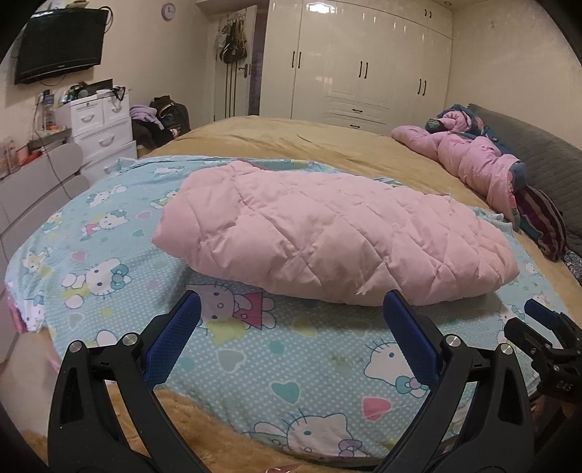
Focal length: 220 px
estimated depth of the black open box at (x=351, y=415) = Not in view.
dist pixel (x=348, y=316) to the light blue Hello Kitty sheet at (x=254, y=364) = 13cm.
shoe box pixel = Not in this picture.
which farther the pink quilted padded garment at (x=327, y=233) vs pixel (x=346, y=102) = Pixel (x=346, y=102).
